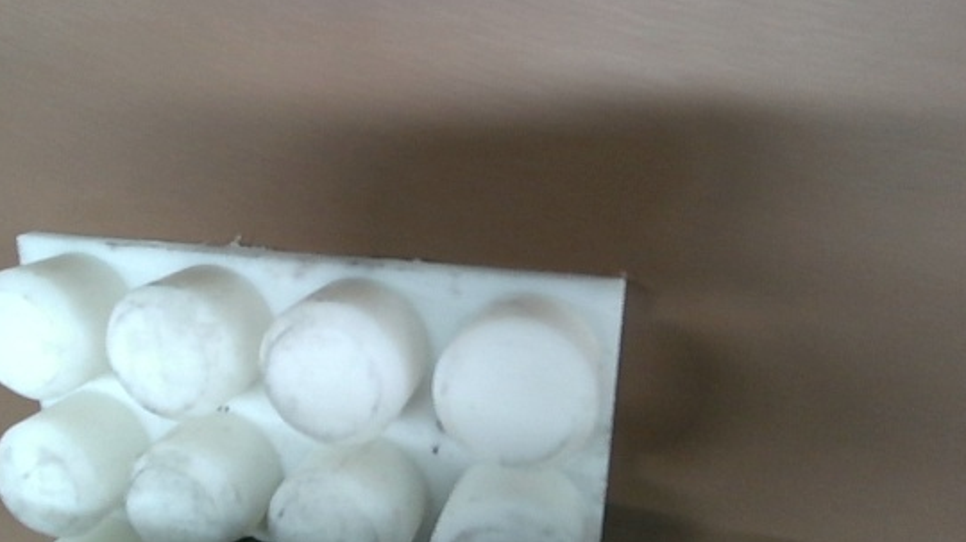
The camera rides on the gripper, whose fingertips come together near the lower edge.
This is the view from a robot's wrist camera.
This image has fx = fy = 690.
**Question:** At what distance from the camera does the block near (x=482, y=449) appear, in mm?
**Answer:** 115mm

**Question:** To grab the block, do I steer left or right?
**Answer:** right

